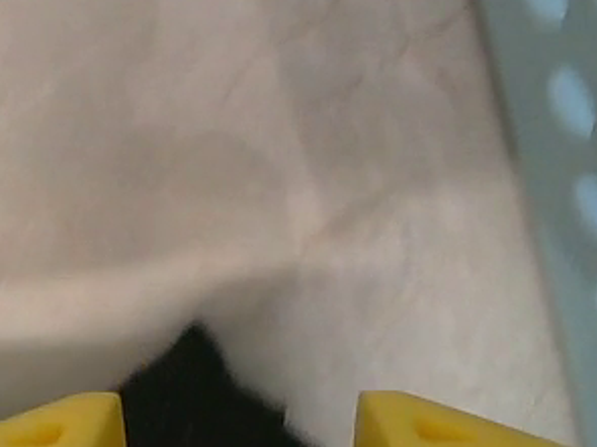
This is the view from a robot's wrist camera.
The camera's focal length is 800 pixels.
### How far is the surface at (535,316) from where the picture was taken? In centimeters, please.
13.7 cm.

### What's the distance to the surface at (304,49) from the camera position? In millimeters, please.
112 mm.

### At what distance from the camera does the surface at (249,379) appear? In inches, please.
4.9 in.

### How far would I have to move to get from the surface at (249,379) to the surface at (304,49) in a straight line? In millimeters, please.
51 mm.

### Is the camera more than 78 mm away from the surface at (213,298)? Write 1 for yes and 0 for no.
1

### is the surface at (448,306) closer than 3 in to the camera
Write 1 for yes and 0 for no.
0

